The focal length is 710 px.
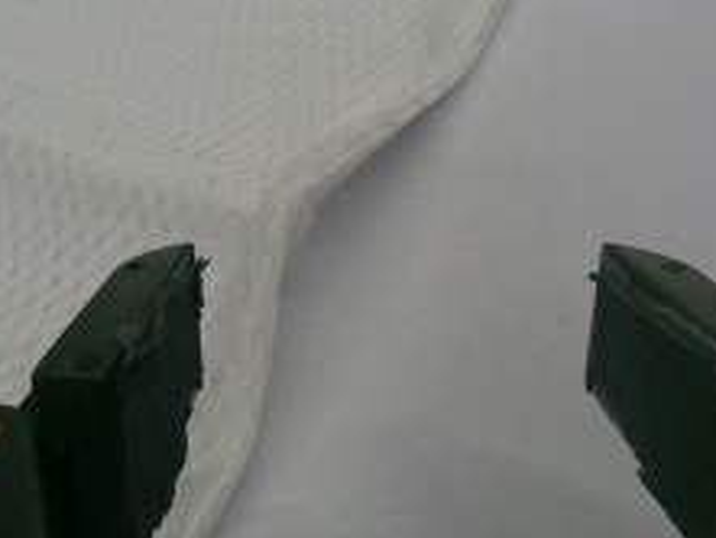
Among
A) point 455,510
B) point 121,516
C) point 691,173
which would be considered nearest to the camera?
point 121,516

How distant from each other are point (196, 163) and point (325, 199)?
40 mm

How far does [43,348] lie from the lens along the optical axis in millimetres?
167

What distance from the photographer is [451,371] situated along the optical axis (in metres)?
0.158

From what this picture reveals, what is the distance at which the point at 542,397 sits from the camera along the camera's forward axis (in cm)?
15.4

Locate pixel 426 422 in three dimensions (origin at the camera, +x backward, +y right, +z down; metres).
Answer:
(-0.153, 0.014, 0.033)

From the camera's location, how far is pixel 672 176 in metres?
0.179

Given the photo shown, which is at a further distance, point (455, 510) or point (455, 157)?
point (455, 157)

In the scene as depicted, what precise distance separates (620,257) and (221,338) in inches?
3.84

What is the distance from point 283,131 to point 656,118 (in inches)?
3.99

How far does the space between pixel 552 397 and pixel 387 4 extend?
13.6 centimetres

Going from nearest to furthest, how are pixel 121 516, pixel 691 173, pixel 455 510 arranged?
pixel 121 516
pixel 455 510
pixel 691 173

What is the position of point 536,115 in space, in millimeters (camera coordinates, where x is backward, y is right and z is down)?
(-193, 49, -42)

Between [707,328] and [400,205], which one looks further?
[400,205]

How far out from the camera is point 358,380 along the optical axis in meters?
0.159

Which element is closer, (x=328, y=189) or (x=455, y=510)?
(x=455, y=510)

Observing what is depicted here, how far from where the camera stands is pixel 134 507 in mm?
72

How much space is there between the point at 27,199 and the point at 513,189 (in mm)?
130

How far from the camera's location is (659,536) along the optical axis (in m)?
0.138

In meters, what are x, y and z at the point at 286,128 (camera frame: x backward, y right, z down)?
(-0.201, -0.021, -0.040)

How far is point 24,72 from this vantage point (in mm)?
226

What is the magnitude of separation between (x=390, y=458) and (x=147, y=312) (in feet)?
0.271

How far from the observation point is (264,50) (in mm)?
220
